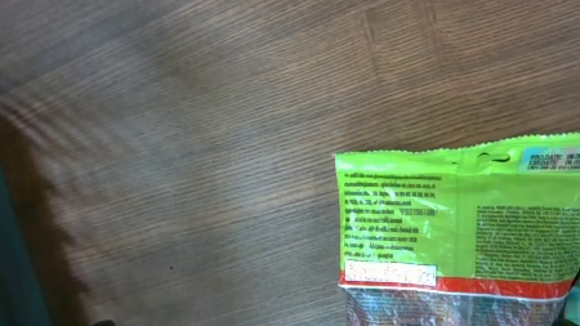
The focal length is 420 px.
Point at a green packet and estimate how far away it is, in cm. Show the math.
Pixel: (468, 218)
Endpoints: (340, 278), (574, 276)
Size in pixels = √((574 − 340)² + (278 − 276)²) = 234 px
Physical size ≈ 12.3 cm
Depth = focal length × physical size / size in pixels = 420 × 12.3 / 234 = 22.1 cm
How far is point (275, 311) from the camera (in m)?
0.270
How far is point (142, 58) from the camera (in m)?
0.259
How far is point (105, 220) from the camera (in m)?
0.277
